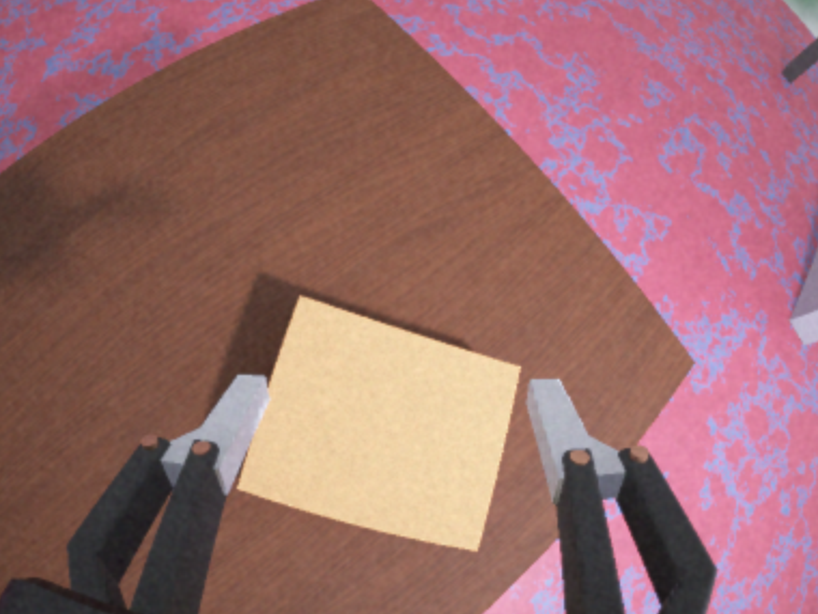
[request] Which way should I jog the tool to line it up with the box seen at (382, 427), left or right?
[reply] Pretty sure it's left.
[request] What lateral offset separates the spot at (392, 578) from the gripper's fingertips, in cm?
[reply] Something like 1.6cm to the left.
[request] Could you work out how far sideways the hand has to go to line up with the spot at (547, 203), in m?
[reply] From here, 0.112m to the right.
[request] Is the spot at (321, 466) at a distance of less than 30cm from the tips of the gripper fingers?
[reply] yep
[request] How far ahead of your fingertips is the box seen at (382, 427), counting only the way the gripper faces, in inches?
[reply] It's 4.2in.
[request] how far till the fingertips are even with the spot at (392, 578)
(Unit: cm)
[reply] About 6.7cm, forward only.
